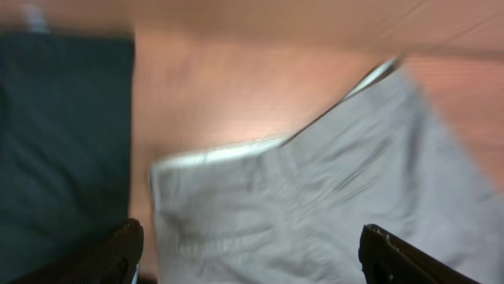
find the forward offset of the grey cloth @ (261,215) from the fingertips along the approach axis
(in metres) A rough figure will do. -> Still 0.21 metres.
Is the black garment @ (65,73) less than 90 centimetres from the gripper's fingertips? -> yes
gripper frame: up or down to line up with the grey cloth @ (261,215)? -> Go down.
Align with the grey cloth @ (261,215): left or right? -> The answer is right.
